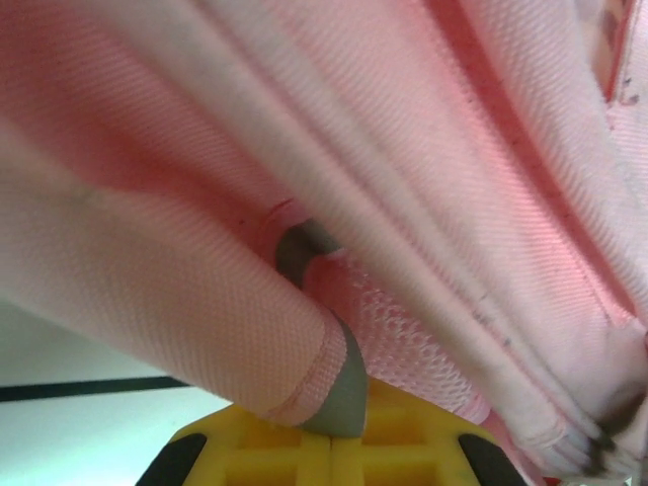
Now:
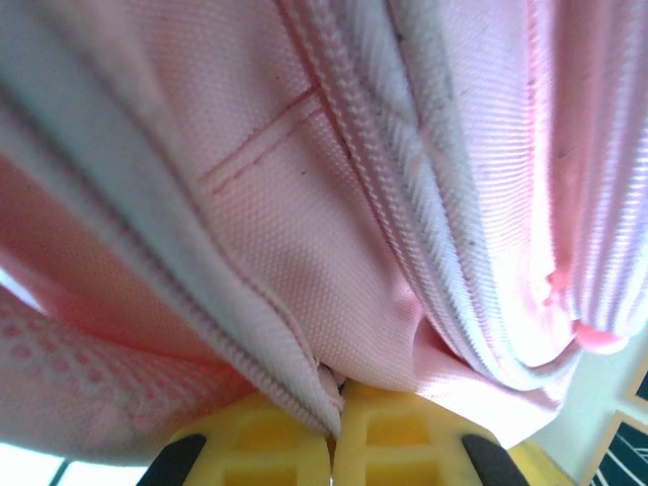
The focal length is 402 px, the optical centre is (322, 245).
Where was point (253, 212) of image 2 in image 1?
out of view
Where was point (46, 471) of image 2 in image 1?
out of view
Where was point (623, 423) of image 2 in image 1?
out of view
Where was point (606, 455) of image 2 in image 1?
out of view
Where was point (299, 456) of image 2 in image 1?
on the gripper
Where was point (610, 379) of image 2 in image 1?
out of view
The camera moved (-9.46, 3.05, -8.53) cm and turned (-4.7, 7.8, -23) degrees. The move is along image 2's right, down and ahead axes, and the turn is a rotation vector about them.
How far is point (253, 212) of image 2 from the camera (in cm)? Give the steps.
In image 1: out of view, so can't triangulate
Depth by eye ≈ 6.2 cm
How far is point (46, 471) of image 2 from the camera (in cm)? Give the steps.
In image 1: out of view, so can't triangulate
Depth by eye ≈ 13.6 cm
